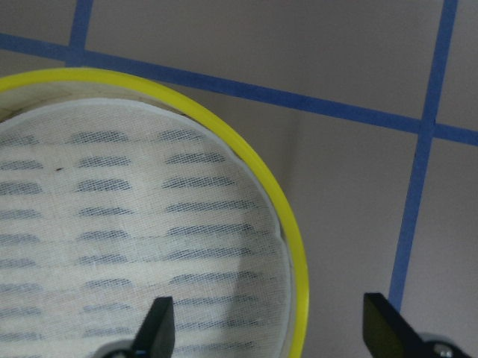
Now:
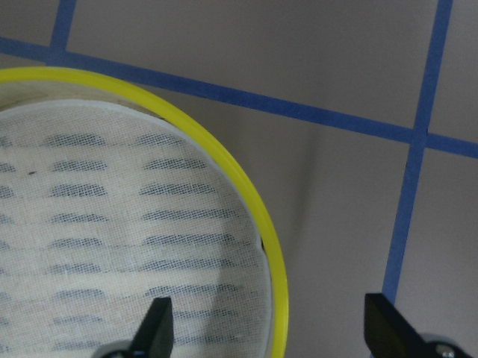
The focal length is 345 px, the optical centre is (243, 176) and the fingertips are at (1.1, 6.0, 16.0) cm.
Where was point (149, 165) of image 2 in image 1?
[170, 160]
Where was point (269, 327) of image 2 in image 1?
[289, 310]
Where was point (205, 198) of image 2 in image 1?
[225, 190]
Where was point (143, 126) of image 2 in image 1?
[164, 122]
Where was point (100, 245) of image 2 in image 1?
[126, 237]
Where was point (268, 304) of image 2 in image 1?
[287, 289]
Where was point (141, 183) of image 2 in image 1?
[164, 177]
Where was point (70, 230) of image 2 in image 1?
[97, 223]
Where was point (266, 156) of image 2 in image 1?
[282, 149]
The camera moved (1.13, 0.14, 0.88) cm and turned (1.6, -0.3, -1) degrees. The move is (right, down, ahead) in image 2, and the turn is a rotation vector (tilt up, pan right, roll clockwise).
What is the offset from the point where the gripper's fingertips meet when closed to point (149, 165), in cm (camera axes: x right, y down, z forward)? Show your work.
In image 1: (170, 160)
Lens distortion: small
Corrected for the turn = (170, 160) rotated by (-1.6, 0.3, 1) degrees = (172, 168)
Disparity in x = 172 − 149 = 23 px
Pixels from centre = 172 − 243 = -71 px
Depth = (focal length × move right − pixels from centre × move ahead) / disparity = (345 × 1.13 − (-71) × 0.88) / 23 = (389.85 − (-62.48)) / 23 = 452.33 / 23 = 19.7 cm
Right of the camera = (x − centre x) × depth / focal length = (149 − 243) × 19.7 / 345 = -5.4 cm
Down from the camera = (y − centre y) × depth / focal length = (165 − 176) × 19.7 / 345 = -0.6 cm
From the fingertips = (right, down, depth) − fingertips = (-5.4, -0.6, 19.7) − (1.1, 6.0, 16.0) = (-6.5, -6.6, 3.7) cm
Between the fingers? no
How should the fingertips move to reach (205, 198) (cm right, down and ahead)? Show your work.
In image 1: (225, 190)
Lens distortion: small
Corrected for the turn = (225, 190) rotated by (-1.6, 0.3, 1) degrees = (226, 199)
Disparity in x = 226 − 205 = 21 px
Pixels from centre = 226 − 243 = -17 px
Depth = (focal length × move right − pixels from centre × move ahead) / disparity = (345 × 1.13 − (-17) × 0.88) / 21 = (389.85 − (-14.96)) / 21 = 404.81 / 21 = 19.3 cm
Right of the camera = (x − centre x) × depth / focal length = (205 − 243) × 19.3 / 345 = -2.1 cm
Down from the camera = (y − centre y) × depth / focal length = (198 − 176) × 19.3 / 345 = 1.2 cm
From the fingertips = (right, down, depth) − fingertips = (-2.1, 1.2, 19.3) − (1.1, 6.0, 16.0) = (-3.2, -4.8, 3.3) cm
Between the fingers? no
